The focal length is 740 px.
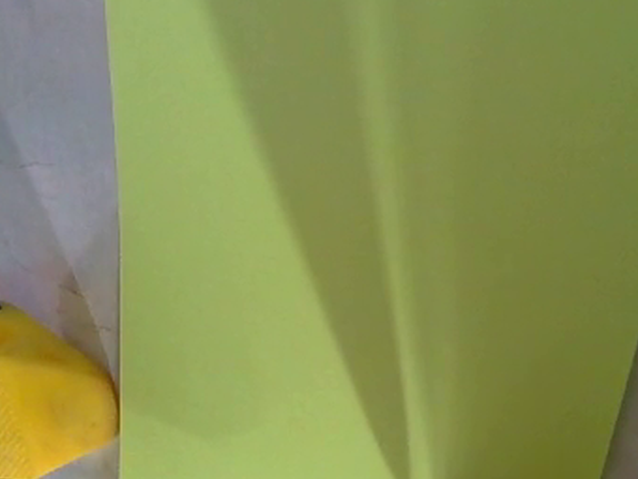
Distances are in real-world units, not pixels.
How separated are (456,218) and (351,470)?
0.138 feet

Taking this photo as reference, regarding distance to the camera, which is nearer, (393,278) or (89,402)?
(393,278)

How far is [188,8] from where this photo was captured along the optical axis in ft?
0.348

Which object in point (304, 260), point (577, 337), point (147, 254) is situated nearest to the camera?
point (577, 337)

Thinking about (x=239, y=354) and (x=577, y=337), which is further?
(x=239, y=354)

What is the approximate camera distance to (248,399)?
11.6cm

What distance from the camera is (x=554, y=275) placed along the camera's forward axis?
0.069 m

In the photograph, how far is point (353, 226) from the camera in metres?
0.089

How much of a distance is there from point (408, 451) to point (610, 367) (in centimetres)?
3.2

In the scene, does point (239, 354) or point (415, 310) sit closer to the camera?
point (415, 310)

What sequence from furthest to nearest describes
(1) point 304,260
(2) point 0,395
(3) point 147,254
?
(2) point 0,395 > (3) point 147,254 > (1) point 304,260

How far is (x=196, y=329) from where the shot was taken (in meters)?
0.124

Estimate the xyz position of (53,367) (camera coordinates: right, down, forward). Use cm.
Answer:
(-5.2, 2.6, 15.3)

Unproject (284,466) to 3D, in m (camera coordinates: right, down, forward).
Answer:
(-0.005, 0.035, 0.113)

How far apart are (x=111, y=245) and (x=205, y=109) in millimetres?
44

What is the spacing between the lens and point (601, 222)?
0.211 feet

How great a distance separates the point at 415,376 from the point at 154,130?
59 mm

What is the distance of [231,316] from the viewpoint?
114mm

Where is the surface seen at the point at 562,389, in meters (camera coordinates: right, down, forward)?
(0.024, 0.015, 0.071)

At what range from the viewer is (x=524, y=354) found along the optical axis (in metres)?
0.074

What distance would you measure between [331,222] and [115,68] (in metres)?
0.054

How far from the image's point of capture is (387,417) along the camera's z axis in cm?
9.2
